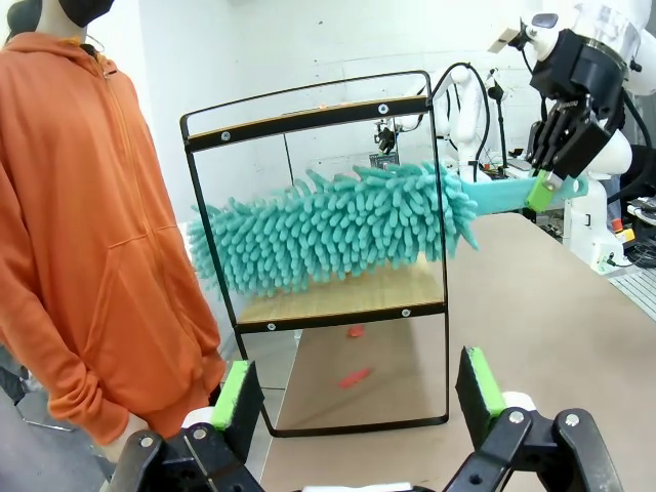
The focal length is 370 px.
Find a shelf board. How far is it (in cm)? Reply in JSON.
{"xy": [379, 294], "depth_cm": 35.5}
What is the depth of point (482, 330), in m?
0.536
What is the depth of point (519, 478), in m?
0.280
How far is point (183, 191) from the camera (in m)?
1.997
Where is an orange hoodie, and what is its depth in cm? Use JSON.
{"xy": [106, 317], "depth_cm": 44.0}
